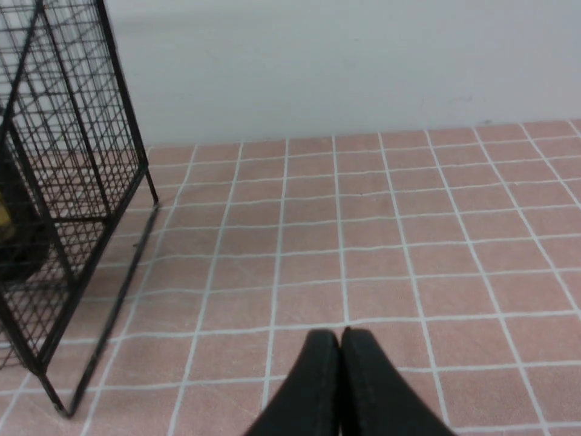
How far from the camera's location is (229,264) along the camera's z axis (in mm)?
428

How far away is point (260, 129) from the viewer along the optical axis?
1.970 ft

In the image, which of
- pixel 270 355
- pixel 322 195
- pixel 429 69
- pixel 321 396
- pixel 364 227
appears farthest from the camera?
pixel 429 69

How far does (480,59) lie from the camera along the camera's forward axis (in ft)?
1.77

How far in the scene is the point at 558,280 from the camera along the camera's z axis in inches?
14.74

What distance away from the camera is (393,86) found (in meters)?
0.56

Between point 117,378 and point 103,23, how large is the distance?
25.7 centimetres

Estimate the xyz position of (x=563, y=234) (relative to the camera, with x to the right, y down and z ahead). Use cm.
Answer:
(21.1, 1.3, 41.5)

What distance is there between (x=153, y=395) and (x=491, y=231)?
27.7 cm

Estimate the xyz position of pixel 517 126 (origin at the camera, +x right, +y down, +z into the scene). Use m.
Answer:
(0.239, -0.097, 0.569)

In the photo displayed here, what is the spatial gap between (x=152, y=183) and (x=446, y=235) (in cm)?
28.9

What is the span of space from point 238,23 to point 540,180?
317 millimetres

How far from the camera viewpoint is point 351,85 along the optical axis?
1.853 feet

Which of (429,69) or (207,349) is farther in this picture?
(429,69)

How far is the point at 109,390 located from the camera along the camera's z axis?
13.32 inches

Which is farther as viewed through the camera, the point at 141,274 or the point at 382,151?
the point at 382,151

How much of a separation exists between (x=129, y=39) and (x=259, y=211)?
0.22 meters

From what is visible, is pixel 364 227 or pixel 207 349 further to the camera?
pixel 364 227

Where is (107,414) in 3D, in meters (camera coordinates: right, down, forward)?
(-0.106, 0.114, 0.324)

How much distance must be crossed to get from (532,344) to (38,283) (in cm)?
35.1

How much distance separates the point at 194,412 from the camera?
0.32 meters

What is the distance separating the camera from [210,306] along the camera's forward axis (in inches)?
15.45

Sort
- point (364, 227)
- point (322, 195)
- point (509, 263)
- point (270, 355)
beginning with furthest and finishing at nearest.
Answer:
1. point (322, 195)
2. point (364, 227)
3. point (509, 263)
4. point (270, 355)
